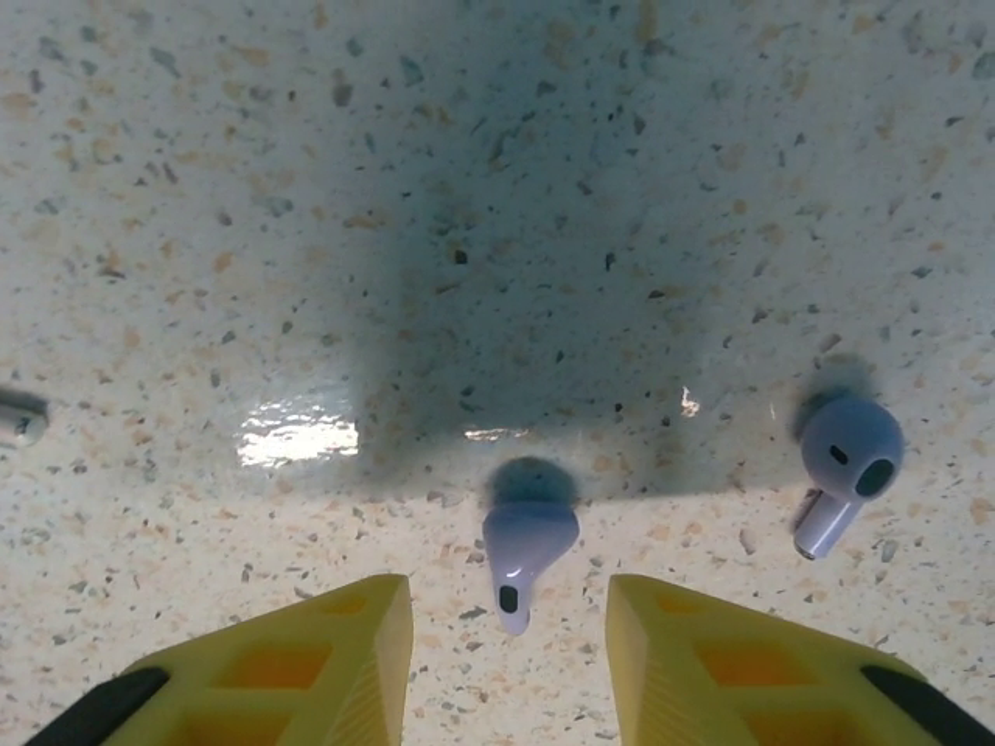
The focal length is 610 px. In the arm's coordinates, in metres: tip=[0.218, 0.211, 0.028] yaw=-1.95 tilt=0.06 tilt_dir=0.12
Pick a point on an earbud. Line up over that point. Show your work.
Earbud: pixel (851, 439)
Spot straight below the gripper: (510, 552)
Error right in the picture ≈ 0.051 m
Error up in the picture ≈ 0.024 m
Picture right, in the arm's axes = (cos(yaw), sin(yaw)) = (cos(-1.95), sin(-1.95)) = (-0.370, -0.929)
Picture up, in the arm's axes = (-sin(yaw), cos(yaw)) = (0.929, -0.370)
Move = error right * picture right + error up * picture up = 0.051 * (-0.370, -0.929) + 0.024 * (0.929, -0.370) = (0.003, -0.056) m
Target = tip + move = (0.218, 0.211) + (0.003, -0.056) = (0.221, 0.155) m
Length of the move = sqrt(0.003^2 + (-0.056)^2) = 0.056 m
Lined up before moving (within 0.02 m)? 0.056 >= 0.02, so no
